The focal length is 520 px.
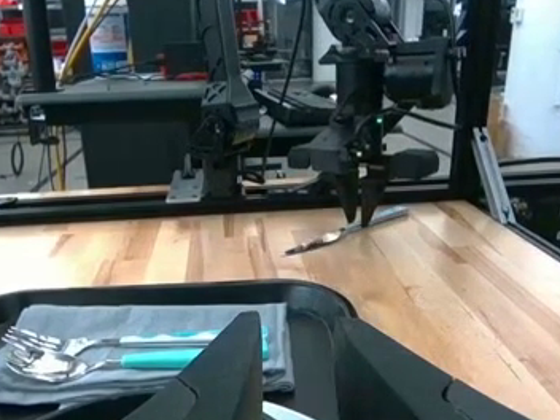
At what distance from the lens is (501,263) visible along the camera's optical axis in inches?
22.02

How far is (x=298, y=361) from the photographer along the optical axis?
0.403 m

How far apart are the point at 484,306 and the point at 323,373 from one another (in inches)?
7.05

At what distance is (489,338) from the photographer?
0.427 meters

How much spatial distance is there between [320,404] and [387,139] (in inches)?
14.46

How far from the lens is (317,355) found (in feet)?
1.345

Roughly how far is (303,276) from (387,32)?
28.4 centimetres

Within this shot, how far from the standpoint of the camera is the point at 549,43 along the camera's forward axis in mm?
3497

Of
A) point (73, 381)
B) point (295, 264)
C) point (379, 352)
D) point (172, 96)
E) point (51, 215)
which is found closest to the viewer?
point (379, 352)

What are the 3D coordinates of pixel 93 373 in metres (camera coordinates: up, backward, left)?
(-0.117, -0.356, 0.135)

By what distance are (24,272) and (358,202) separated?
1.365 feet

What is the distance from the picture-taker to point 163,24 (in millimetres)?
1433

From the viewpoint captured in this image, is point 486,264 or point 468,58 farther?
point 468,58

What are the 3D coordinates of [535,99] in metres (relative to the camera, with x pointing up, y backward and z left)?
(0.740, -3.618, -1.717)

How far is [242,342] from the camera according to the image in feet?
0.289

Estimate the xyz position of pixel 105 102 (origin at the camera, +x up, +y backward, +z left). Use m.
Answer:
(0.202, -0.967, 0.329)

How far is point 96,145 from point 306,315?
1.025m

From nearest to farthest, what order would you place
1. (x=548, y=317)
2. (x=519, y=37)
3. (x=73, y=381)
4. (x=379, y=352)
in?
1. (x=379, y=352)
2. (x=73, y=381)
3. (x=548, y=317)
4. (x=519, y=37)

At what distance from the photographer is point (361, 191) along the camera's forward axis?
0.646 m

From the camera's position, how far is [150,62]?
1.307 meters

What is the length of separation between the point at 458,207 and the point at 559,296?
25.8 cm

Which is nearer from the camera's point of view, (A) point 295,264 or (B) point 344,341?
(B) point 344,341
